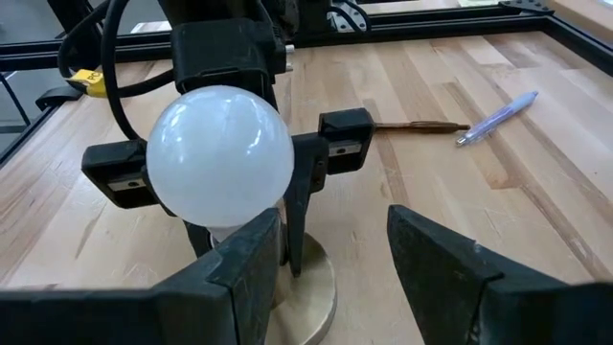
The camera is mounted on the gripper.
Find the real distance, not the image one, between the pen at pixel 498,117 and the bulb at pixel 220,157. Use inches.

About 12.7 inches, straight-line.

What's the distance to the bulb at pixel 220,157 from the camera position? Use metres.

About 0.116 metres.

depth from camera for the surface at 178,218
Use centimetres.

Maybe 27.1 centimetres.

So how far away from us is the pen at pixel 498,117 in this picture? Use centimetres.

About 32.9 centimetres from the camera.

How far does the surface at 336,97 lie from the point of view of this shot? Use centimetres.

38.8 centimetres or so.

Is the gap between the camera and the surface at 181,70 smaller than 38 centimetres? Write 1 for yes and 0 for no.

1

